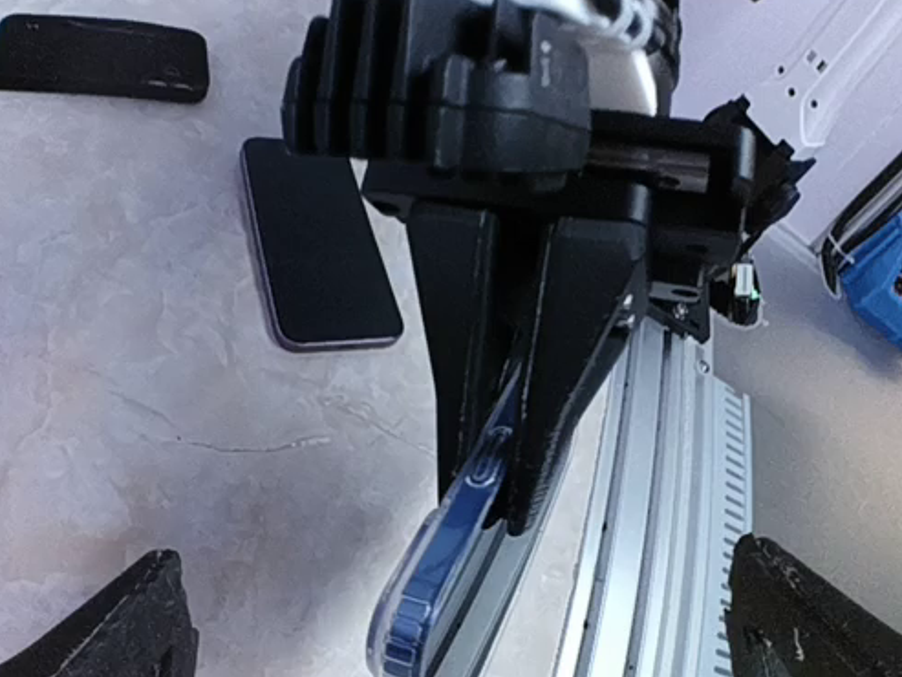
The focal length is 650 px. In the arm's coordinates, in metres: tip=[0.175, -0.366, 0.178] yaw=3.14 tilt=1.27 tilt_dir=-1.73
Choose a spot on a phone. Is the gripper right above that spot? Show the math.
Phone: pixel (324, 275)
Spot straight below the gripper: (397, 621)
Gap right in the picture: about 0.002 m
Gap up in the picture: about 0.208 m
Picture right, in the arm's axes = (cos(yaw), sin(yaw)) = (cos(3.14), sin(3.14)) = (-1.000, 0.002)
Picture up, in the arm's axes = (-sin(yaw), cos(yaw)) = (-0.002, -1.000)
Move = gap right * picture right + gap up * picture up = 0.002 * (-1.000, 0.002) + 0.208 * (-0.002, -1.000) = (-0.002, -0.208) m
Goal = tip + move = (0.175, -0.366) + (-0.002, -0.208) = (0.173, -0.574) m
Distance to move = sqrt((-0.002)^2 + (-0.208)^2) = 0.208 m
Lined up (within 0.02 m)? 0.208 >= 0.02, so no
